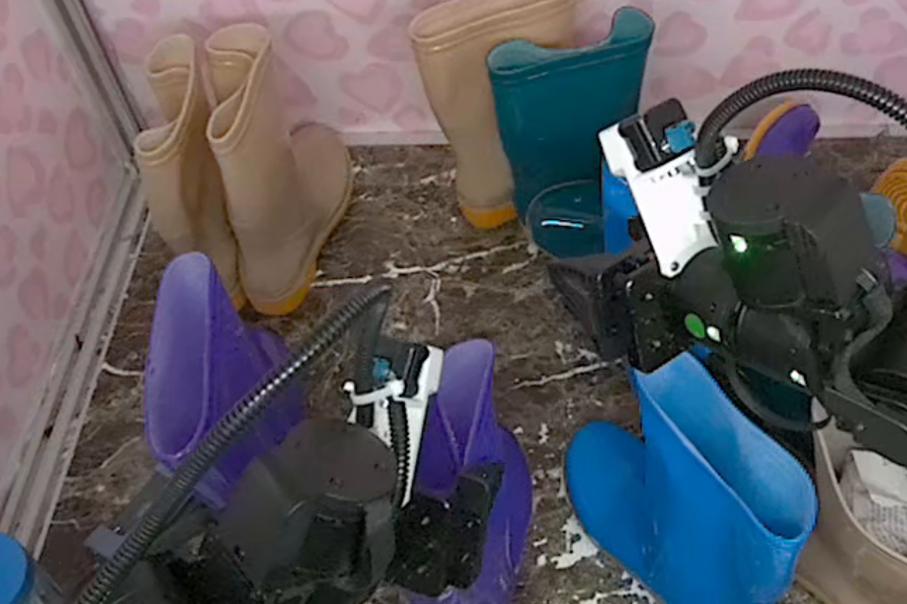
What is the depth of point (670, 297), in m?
0.597
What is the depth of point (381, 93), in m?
1.224
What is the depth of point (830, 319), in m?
0.498
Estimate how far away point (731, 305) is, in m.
0.566
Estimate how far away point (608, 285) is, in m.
0.600
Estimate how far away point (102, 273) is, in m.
1.182
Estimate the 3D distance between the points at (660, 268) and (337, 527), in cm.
22.3
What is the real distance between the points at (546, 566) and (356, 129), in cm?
59.1
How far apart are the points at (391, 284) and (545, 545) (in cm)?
33.9
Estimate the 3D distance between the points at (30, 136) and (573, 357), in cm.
59.5
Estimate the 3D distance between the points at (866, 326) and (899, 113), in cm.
11.1
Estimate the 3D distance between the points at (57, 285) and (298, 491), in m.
0.783
